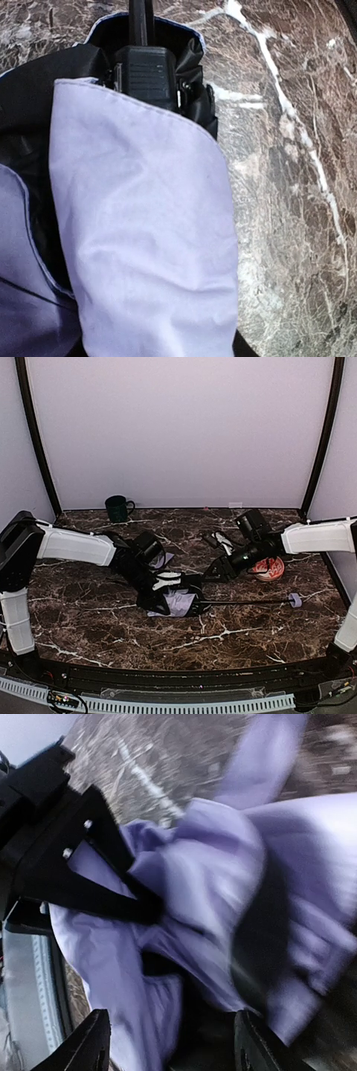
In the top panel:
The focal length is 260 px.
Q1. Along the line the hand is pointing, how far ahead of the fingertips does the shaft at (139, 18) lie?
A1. 0.03 meters

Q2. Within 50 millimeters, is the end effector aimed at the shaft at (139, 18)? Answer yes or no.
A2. no

